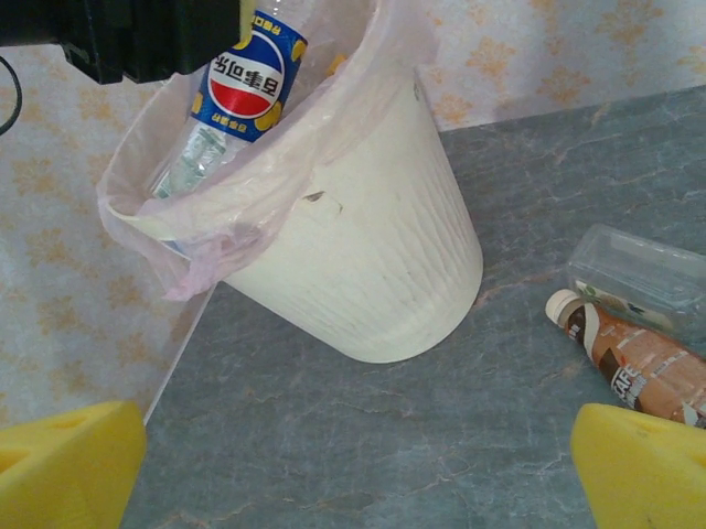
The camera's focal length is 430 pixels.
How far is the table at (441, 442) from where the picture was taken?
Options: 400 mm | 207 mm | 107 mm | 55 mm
400 mm
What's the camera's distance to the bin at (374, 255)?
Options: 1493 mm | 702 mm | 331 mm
331 mm
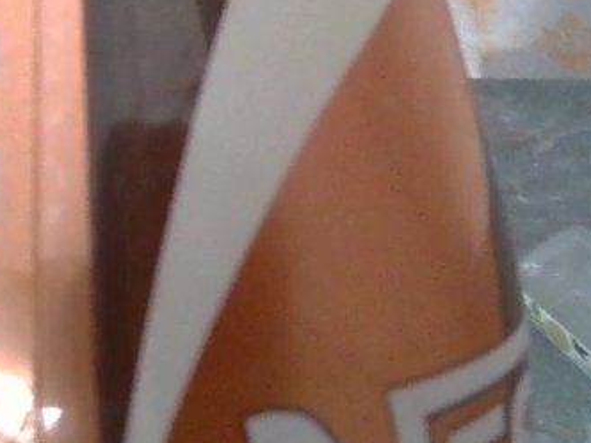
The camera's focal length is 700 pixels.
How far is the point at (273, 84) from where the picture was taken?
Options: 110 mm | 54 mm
54 mm
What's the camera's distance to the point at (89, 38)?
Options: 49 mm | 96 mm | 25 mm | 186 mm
49 mm
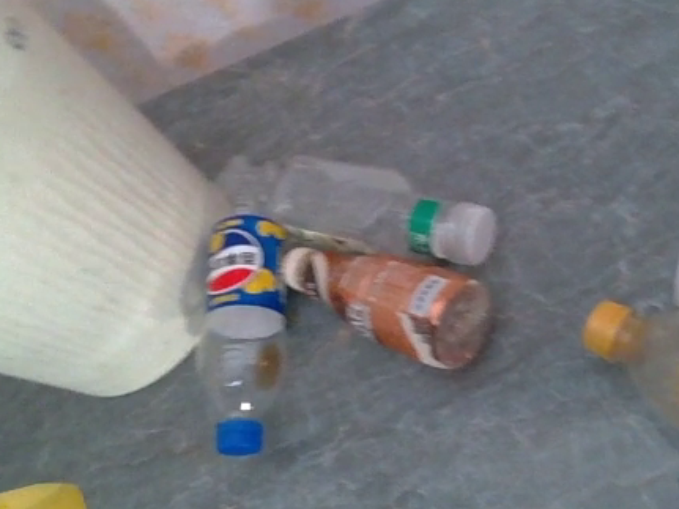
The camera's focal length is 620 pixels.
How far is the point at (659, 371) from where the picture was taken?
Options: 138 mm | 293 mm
293 mm
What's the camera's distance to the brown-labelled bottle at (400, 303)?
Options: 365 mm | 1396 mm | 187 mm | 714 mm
365 mm
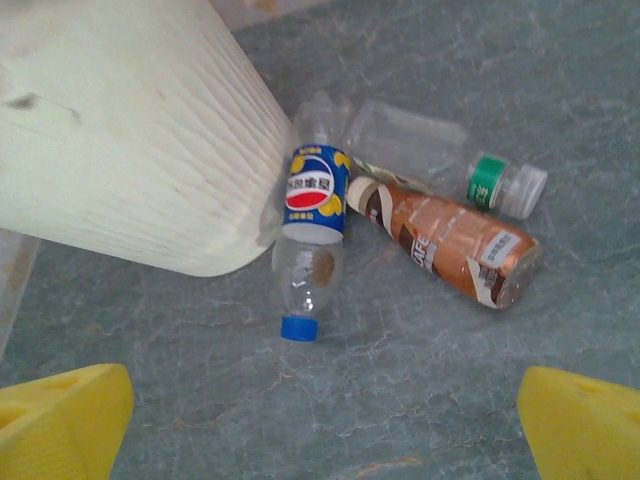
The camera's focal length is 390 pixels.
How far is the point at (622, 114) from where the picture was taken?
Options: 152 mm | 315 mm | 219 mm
315 mm
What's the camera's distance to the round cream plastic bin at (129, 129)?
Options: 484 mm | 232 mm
232 mm
